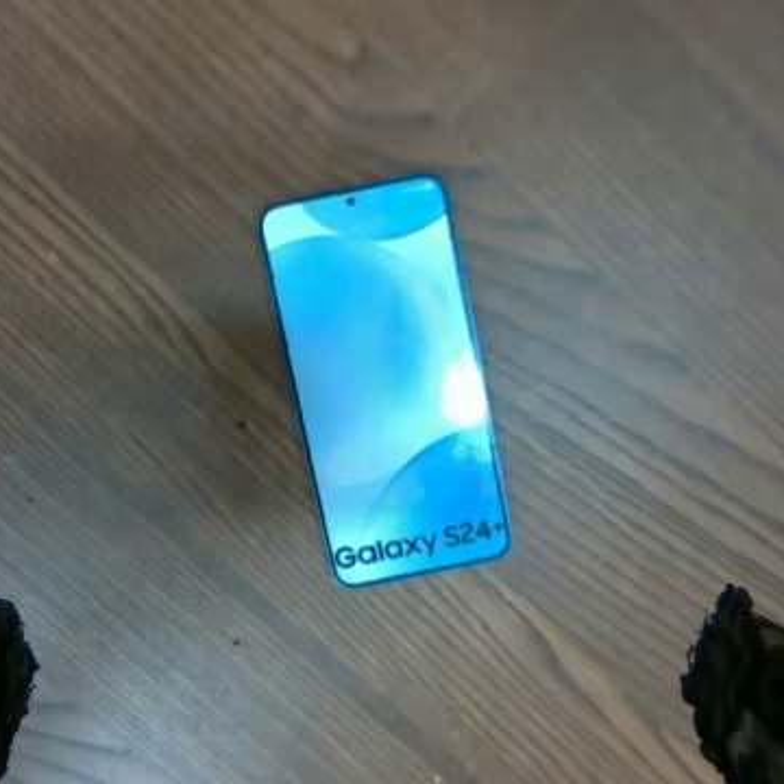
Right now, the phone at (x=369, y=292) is 7.7 inches from the gripper tips.
